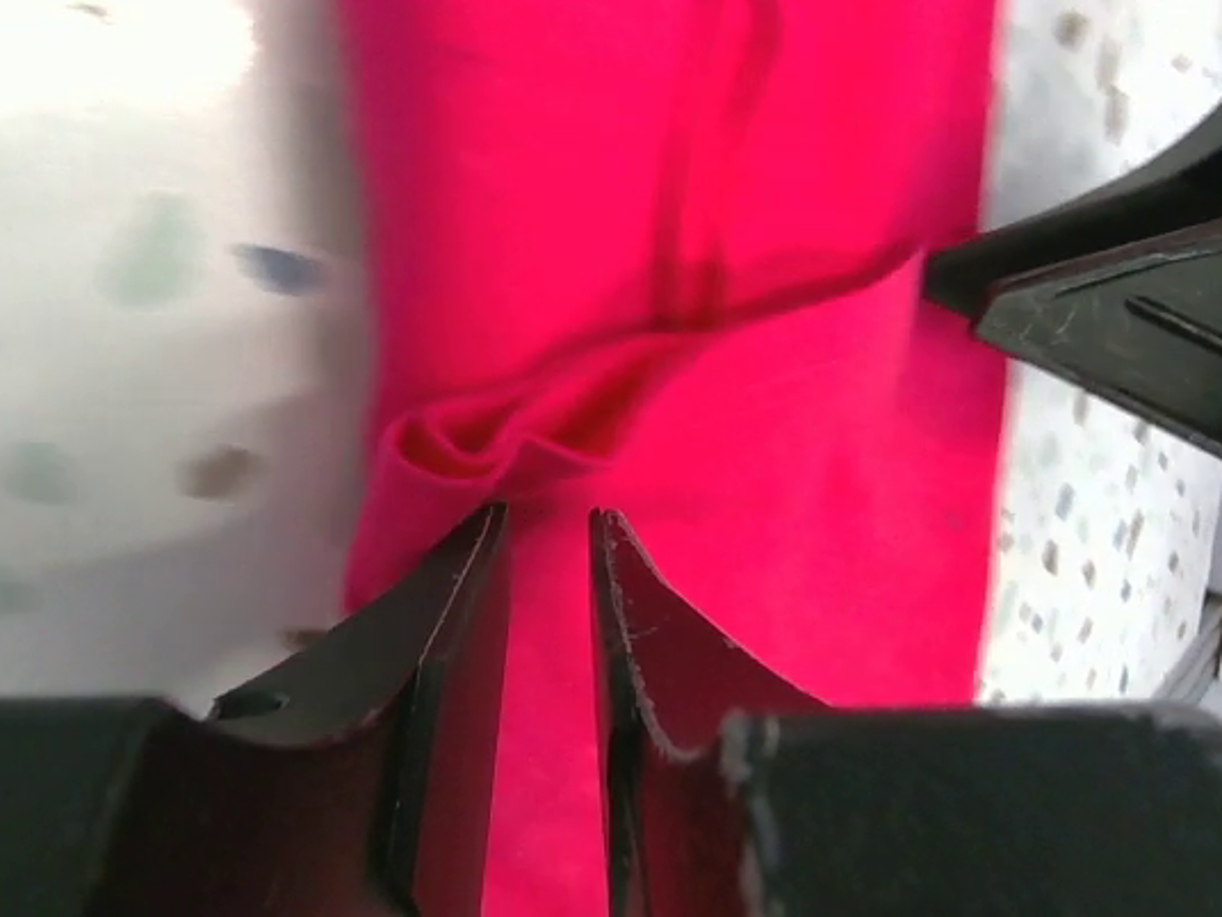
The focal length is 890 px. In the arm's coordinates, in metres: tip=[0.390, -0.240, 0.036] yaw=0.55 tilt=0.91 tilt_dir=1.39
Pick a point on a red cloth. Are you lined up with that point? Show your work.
Red cloth: at (764, 96)
Spot straight below the gripper: (479, 492)
Gap right in the picture ≈ 0.072 m
Gap up in the picture ≈ 0.074 m
Picture right, in the arm's axes = (cos(yaw), sin(yaw)) = (cos(0.55), sin(0.55)) = (0.853, 0.523)
Picture up, in the arm's axes = (-sin(yaw), cos(yaw)) = (-0.523, 0.853)
Move = gap right × picture right + gap up × picture up = 0.072 × (0.853, 0.523) + 0.074 × (-0.523, 0.853) = (0.023, 0.101) m
Target = tip + move = (0.390, -0.240) + (0.023, 0.101) = (0.413, -0.139) m
Length of the move = √(0.023² + 0.101²) = 0.104 m
Lined up (within 0.02 m)? 0.104 ≥ 0.02, so no
